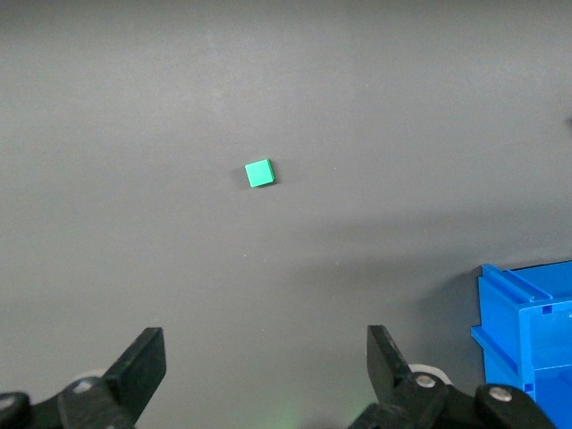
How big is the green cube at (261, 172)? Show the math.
Actual size ≈ 3.9 cm
Edges: (248, 176), (272, 169)
Apparent size = √((272 − 248)² + (176 − 169)²) = 25 px
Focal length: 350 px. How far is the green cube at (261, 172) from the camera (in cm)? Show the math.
Distance from the camera = focal length × actual size ÷ apparent size = 350 × 3.9 ÷ 25 = 54.6 cm
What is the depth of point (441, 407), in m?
0.095
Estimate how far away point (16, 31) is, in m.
0.526
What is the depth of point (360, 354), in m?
0.639
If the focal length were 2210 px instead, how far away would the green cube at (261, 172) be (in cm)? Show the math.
Distance from the camera = focal length × actual size ÷ apparent size = 2210 × 3.9 ÷ 25 = 344.8 cm
